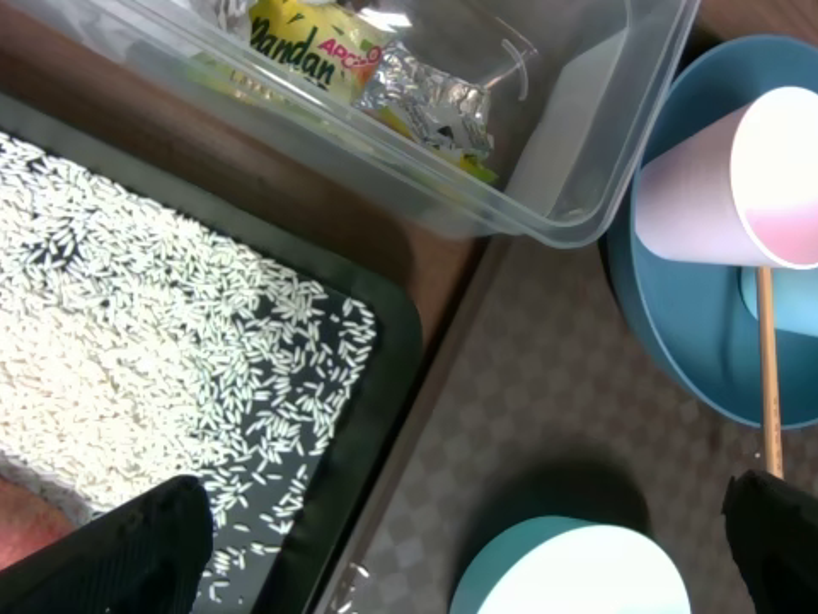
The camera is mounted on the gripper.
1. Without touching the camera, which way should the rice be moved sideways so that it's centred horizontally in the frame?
right
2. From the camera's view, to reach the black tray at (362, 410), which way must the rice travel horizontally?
right
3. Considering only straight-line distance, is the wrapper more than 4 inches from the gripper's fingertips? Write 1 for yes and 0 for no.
1
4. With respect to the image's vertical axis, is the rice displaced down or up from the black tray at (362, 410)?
up
